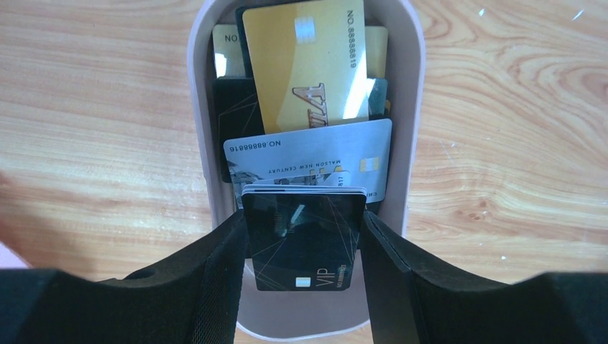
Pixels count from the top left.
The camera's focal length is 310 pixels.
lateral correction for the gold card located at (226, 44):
left
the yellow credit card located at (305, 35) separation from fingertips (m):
0.082
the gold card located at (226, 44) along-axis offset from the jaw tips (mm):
55
